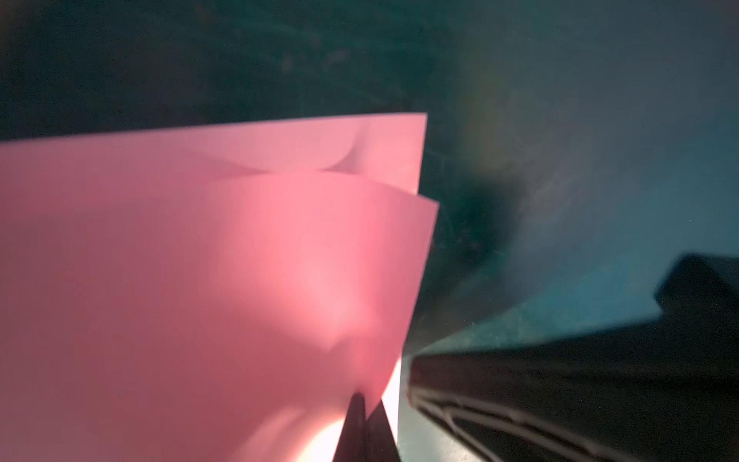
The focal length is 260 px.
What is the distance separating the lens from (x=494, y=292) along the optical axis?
0.352ft

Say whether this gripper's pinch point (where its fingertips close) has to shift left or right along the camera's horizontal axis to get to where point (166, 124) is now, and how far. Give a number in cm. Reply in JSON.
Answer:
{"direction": "left", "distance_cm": 3.3}

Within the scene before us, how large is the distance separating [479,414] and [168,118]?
9.8 cm

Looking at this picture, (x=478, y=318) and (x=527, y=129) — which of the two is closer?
(x=527, y=129)

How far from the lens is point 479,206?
0.082 meters

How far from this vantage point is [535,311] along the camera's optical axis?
131 mm

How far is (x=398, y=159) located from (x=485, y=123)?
2.7 centimetres

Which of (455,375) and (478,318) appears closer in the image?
(455,375)

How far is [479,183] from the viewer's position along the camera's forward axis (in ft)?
0.254

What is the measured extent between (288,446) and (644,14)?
164 millimetres

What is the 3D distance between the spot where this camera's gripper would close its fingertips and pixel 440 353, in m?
0.033

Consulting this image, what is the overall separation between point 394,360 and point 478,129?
3.05 inches

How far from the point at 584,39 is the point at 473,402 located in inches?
3.81

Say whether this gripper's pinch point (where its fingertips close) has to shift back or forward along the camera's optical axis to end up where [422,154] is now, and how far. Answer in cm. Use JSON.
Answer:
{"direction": "back", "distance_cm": 2.9}

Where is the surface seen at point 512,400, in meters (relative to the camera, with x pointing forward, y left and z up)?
(0.067, -0.038, -0.036)

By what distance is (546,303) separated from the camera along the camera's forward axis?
13.1cm

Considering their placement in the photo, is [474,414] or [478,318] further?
[478,318]

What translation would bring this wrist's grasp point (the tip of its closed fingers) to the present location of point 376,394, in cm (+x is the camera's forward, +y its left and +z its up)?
(0.7, -0.5, -0.1)

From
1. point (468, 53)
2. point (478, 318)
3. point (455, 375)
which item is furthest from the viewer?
point (478, 318)

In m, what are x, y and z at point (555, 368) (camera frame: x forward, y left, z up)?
(0.067, -0.050, -0.028)

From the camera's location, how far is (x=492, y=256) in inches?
3.79

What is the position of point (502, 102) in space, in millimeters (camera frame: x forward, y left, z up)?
(68, -36, 37)

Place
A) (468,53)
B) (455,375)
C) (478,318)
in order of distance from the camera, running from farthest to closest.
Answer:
(478,318) > (455,375) > (468,53)

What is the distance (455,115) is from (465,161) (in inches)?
0.49

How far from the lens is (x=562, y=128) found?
81 millimetres

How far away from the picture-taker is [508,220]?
0.296 ft

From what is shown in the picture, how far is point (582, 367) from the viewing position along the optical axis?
65 millimetres
